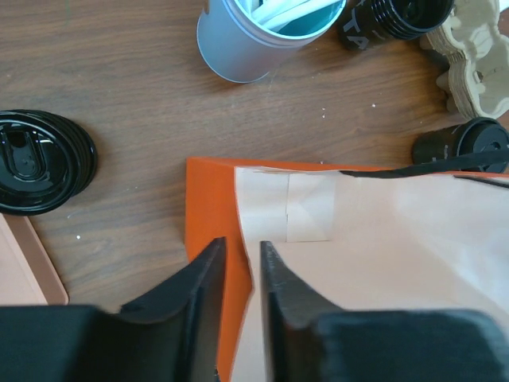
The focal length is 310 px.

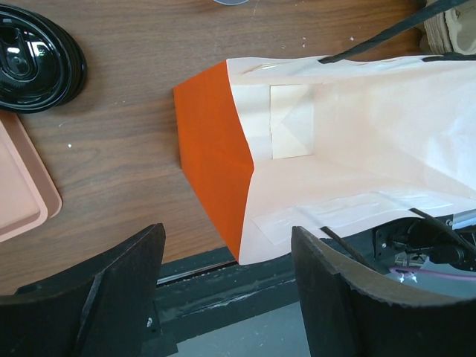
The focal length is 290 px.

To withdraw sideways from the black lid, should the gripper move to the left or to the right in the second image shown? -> right
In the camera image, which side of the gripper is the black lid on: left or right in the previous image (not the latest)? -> left
